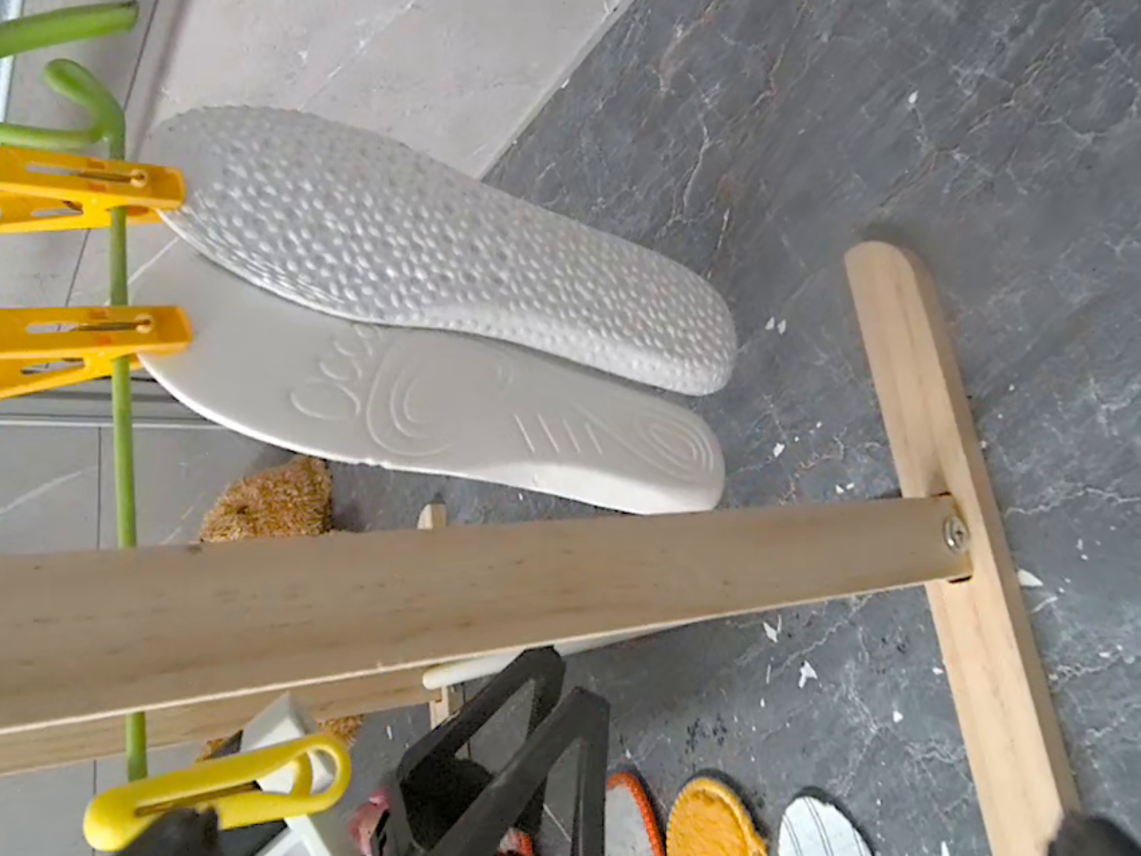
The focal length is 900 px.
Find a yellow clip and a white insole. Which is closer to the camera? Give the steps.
Yellow clip: pixel (232, 772), depth ~ 21.8 cm
White insole: pixel (339, 219), depth ~ 31.0 cm
Comparison: 21.8 < 31.0
Closer: yellow clip
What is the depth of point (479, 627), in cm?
19.9
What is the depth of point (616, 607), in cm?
22.3
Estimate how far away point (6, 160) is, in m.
0.259
